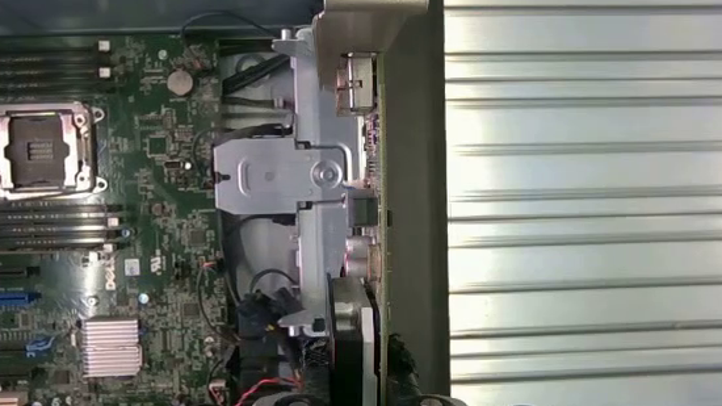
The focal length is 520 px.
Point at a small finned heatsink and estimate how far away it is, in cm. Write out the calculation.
Pixel: (112, 350)
Endpoints: (82, 349), (141, 346)
Apparent size = sqrt((141 - 82)**2 + (349 - 346)**2) = 59 px
Real size ~ 4.7 cm
Depth = focal length * real size / apparent size = 520 * 4.7 / 59 = 41.4 cm
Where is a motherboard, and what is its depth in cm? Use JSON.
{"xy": [166, 126], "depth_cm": 41.3}
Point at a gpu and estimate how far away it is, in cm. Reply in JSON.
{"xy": [352, 342], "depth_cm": 13.3}
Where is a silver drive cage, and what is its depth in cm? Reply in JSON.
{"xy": [296, 171], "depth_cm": 33.6}
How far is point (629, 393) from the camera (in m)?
0.437
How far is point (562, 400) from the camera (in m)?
0.435
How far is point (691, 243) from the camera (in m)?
0.440
